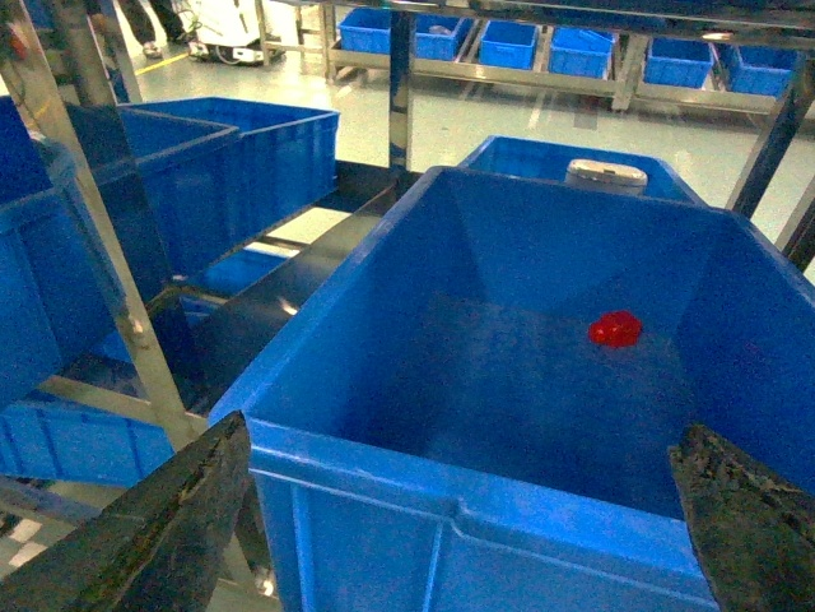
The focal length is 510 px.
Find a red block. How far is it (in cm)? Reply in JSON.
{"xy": [615, 328], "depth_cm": 60.9}
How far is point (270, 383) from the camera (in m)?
0.248
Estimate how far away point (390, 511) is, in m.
0.215
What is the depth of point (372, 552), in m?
0.235
